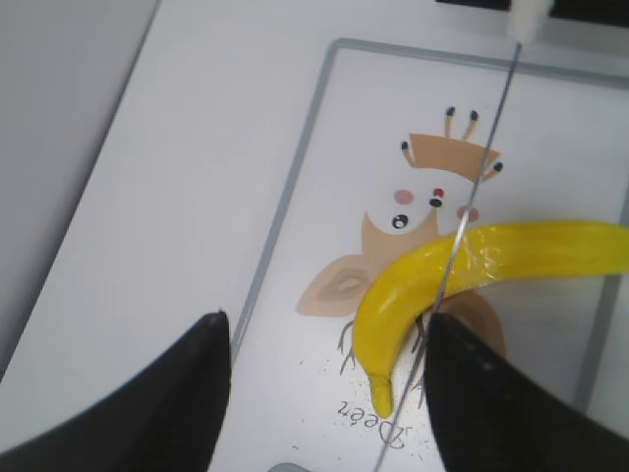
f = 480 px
(1) Give me the direct distance from the blade seen at (455, 252) to the banana seen at (472, 270). [millimetres] Leave out the unit.
Solution: 14
(2) What is the depth value of the blade seen at (455, 252)? [millimetres] Leave out the unit.
Solution: 286
(3) Please compute the straight-line distance between the point at (607, 80) and the point at (90, 248). [millimetres] Leave out the unit.
Solution: 401
